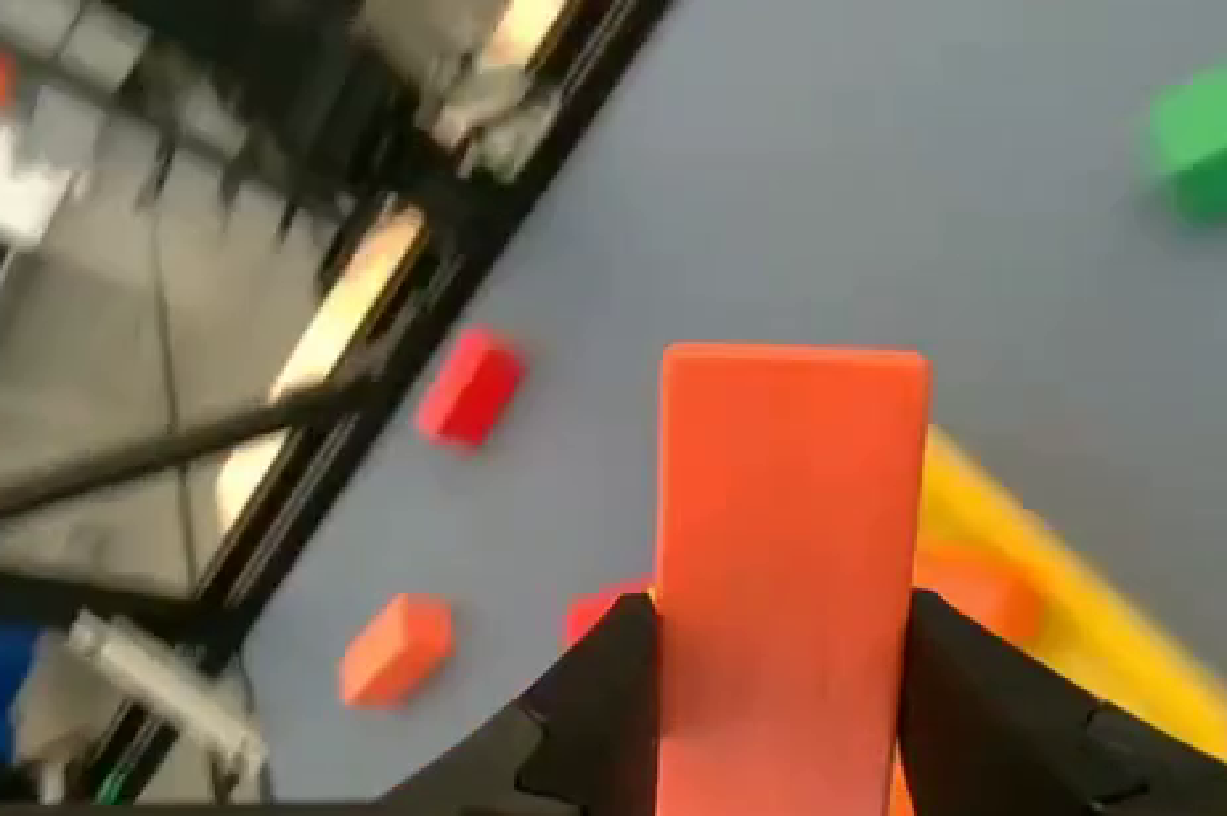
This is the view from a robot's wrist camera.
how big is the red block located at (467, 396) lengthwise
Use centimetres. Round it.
6 centimetres
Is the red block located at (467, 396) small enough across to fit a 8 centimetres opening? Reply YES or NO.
YES
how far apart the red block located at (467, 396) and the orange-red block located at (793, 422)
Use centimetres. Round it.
40 centimetres
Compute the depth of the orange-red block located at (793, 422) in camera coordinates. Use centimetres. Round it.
10 centimetres
